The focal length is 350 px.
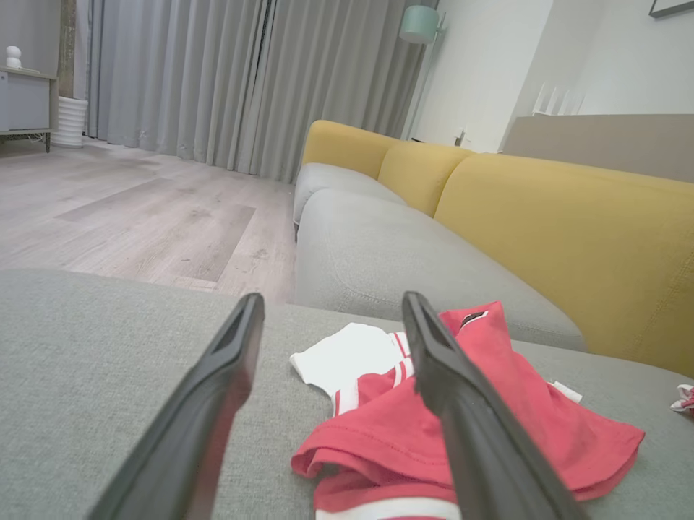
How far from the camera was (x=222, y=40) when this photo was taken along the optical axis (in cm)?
314.7

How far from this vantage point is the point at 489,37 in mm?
2239

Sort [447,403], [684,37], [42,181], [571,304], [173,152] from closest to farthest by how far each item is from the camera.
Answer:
[447,403] < [571,304] < [684,37] < [42,181] < [173,152]

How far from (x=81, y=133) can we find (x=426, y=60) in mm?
3009

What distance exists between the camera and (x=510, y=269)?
1.086 meters

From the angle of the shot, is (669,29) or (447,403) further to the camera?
(669,29)

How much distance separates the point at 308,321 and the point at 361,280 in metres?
0.281

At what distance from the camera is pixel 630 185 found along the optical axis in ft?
2.698

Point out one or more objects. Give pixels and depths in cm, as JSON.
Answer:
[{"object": "yellow backrest", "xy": [590, 239], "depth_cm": 84.5}]

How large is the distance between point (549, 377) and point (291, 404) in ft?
1.035

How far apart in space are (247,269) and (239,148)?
245.6 cm

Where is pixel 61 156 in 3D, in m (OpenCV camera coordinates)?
(-1.952, -0.716, 2.318)

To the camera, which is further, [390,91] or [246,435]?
[390,91]

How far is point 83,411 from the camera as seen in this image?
20.7cm

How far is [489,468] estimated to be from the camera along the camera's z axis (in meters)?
0.059

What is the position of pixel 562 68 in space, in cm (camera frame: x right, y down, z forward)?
(105.8, -94.5, 178.8)

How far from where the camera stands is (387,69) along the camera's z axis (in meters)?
3.437

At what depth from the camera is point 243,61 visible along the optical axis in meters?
3.235
